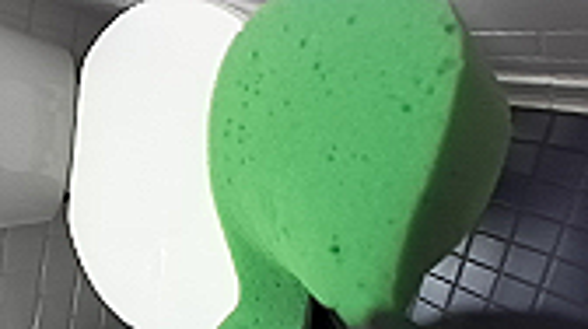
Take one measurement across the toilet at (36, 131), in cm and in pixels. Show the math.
Physical size ≈ 32.7 cm
Endpoints: (36, 40), (36, 222)
Size in pixels = 222 - 40 = 182 px
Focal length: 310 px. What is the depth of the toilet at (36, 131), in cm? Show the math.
Distance from the camera = focal length * physical size / size in pixels = 310 * 32.7 / 182 = 55.7 cm
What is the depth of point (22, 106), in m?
0.499
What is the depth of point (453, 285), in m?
0.543
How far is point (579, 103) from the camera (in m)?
0.438
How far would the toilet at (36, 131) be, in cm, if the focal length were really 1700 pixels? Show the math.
Distance from the camera = focal length * physical size / size in pixels = 1700 * 32.7 / 182 = 305.4 cm
